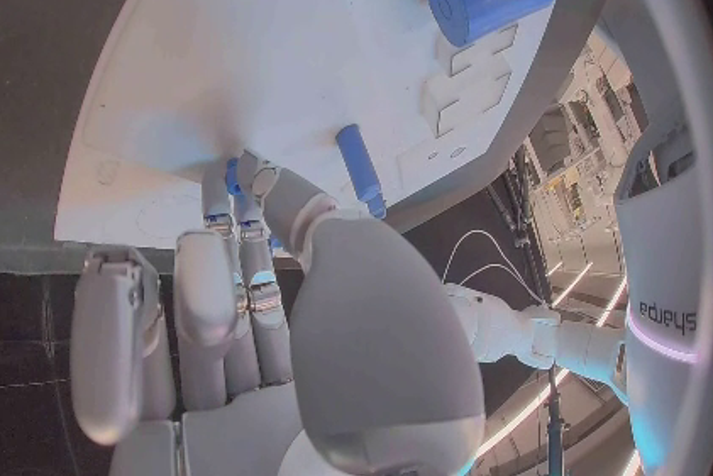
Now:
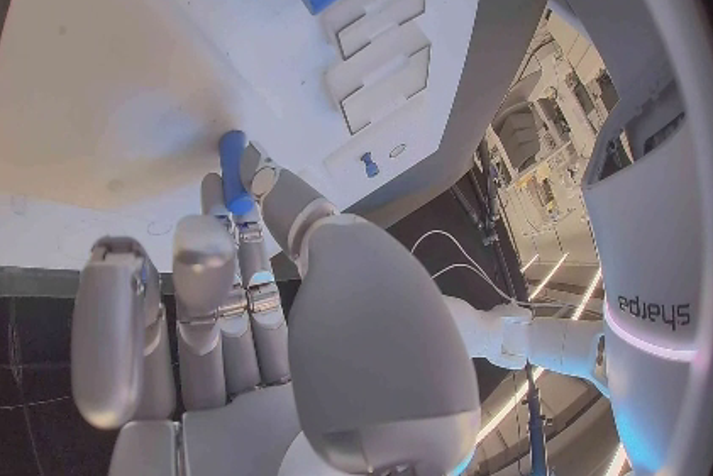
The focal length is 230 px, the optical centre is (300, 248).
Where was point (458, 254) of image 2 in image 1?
[495, 255]
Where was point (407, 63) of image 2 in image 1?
[491, 85]
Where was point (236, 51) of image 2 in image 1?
[371, 53]
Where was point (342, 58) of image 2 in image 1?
[448, 75]
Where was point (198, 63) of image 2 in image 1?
[340, 56]
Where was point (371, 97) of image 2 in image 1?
[460, 109]
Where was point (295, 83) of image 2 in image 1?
[402, 88]
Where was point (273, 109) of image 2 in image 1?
[379, 107]
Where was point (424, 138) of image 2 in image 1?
[479, 142]
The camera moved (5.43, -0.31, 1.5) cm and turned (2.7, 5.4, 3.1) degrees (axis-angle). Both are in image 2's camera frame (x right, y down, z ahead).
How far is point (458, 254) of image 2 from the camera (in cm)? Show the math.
In image 1: (495, 255)
Lens distortion: too large to triangulate
Estimated depth ≈ 67.6 cm
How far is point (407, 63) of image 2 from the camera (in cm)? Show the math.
In image 1: (491, 85)
Lens distortion: too large to triangulate
Estimated depth ≈ 11.8 cm
